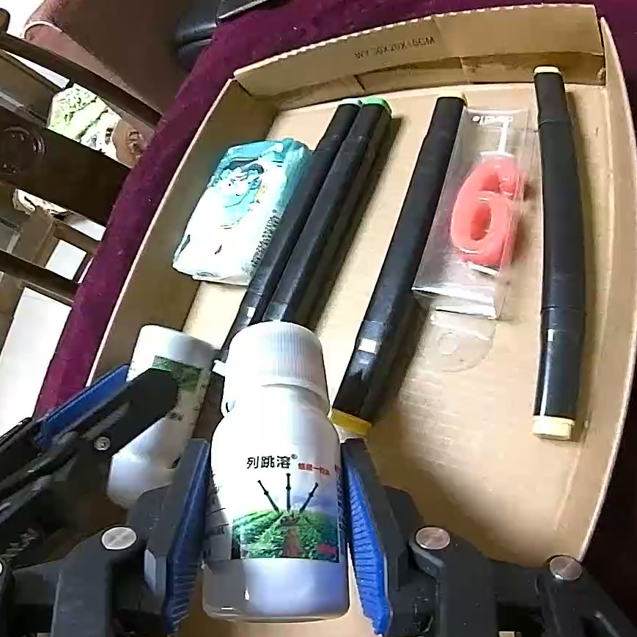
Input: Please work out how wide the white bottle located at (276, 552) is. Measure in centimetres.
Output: 3.0 cm
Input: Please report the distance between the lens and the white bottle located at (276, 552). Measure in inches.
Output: 3.6 in
